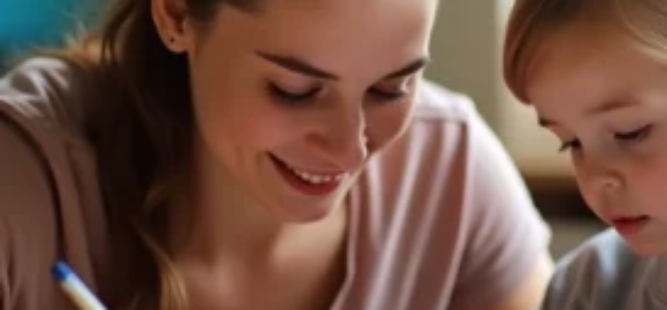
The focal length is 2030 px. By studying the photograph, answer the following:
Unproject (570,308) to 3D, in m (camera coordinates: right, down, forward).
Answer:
(0.19, 0.12, 1.61)

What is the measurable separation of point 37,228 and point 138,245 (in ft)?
0.32

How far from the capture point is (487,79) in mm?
3504

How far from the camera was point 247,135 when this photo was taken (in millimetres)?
1533

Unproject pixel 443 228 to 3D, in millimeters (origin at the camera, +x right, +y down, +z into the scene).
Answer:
(101, 67, 1852)

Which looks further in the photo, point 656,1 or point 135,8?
point 135,8

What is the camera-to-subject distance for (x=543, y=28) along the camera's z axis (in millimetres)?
1458

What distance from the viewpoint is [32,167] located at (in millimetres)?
1613

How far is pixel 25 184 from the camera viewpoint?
1.60 meters

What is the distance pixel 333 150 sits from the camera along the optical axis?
1510mm

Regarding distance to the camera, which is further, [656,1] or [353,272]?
[353,272]

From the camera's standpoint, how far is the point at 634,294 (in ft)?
5.20

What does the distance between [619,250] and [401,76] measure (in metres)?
0.25

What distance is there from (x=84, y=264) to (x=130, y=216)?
0.06 meters

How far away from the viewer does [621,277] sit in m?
1.61

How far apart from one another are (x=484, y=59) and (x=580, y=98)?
6.81 ft

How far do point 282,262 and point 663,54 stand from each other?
470mm

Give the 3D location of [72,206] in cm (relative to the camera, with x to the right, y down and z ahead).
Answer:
(-21, 4, 162)

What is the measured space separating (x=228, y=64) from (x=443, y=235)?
0.39m

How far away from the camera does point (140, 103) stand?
5.53ft

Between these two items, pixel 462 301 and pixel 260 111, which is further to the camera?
pixel 462 301
